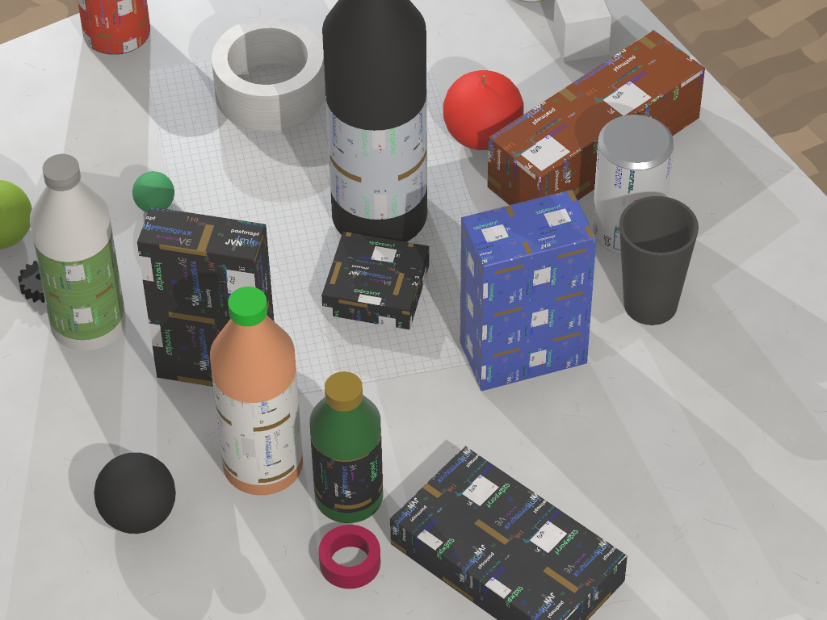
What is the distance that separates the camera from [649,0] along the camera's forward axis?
3541 millimetres

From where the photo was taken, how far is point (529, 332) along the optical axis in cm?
206.5

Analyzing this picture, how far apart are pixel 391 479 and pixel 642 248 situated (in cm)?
31.1

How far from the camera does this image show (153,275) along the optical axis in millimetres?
2011

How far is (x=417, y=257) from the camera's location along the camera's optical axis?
2.169 m

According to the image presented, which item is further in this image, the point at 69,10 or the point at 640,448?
the point at 69,10

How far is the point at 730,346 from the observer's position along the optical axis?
2.137 m

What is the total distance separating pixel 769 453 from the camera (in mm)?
2064

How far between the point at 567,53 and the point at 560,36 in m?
0.018

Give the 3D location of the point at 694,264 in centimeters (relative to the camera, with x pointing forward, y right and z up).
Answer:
(219.8, 25.3, 4.1)

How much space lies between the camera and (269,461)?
2.006 meters

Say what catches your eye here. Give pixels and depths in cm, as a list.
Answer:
- ball [153,190]: 221.4 cm

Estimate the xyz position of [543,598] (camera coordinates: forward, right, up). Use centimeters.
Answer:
(192.8, 10.2, -22.8)

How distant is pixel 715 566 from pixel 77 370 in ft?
1.895

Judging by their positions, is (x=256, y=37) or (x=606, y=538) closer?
(x=606, y=538)

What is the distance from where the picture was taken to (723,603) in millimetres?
1969

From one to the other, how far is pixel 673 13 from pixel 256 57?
129.6cm

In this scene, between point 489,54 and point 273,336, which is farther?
point 489,54
